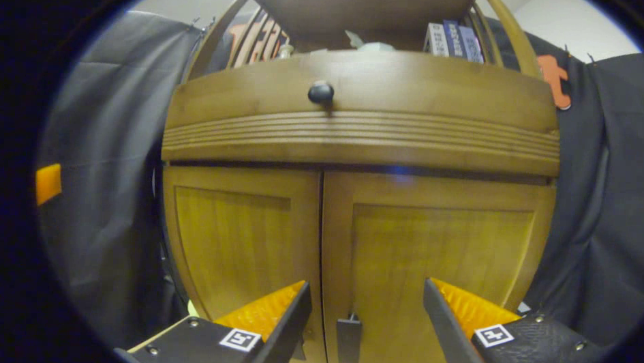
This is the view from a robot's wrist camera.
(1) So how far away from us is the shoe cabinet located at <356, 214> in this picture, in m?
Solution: The camera is 0.221 m from the shoe cabinet located at <356, 214>.
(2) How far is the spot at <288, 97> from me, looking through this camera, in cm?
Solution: About 22.7 cm from the camera.
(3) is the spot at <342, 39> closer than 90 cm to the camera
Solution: yes
